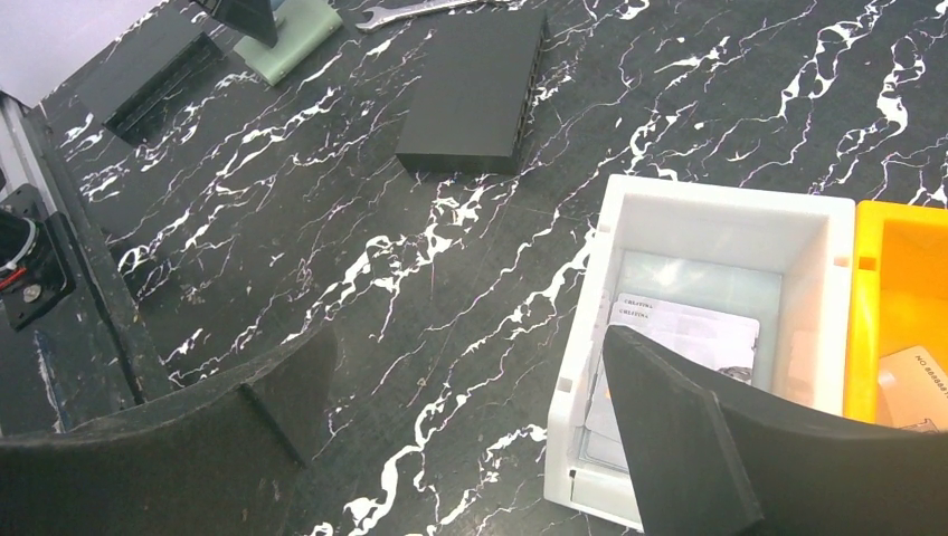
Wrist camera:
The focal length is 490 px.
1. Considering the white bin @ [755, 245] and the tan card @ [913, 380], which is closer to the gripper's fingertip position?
the white bin
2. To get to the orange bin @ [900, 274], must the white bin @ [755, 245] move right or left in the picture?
right
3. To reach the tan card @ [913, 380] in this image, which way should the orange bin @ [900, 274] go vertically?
down
